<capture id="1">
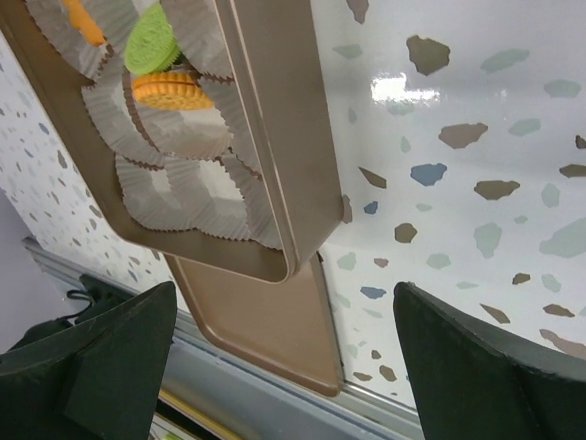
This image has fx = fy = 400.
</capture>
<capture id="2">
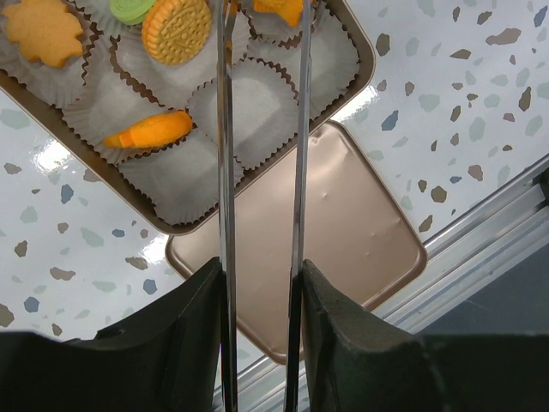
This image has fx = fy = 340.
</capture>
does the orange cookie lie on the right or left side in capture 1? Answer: Left.
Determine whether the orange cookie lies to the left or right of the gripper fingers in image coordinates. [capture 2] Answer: Left.
